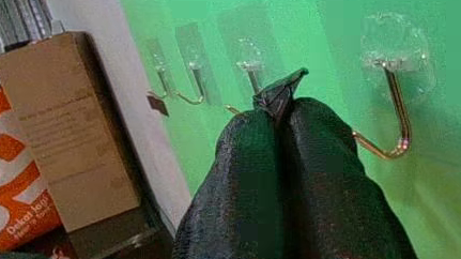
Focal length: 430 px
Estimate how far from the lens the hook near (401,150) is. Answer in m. The depth is 0.120m.
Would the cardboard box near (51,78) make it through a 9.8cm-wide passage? No.
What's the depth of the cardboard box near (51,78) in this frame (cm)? Somewhere near 86.8cm.
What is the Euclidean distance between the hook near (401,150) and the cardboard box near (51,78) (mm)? My estimate is 862mm.
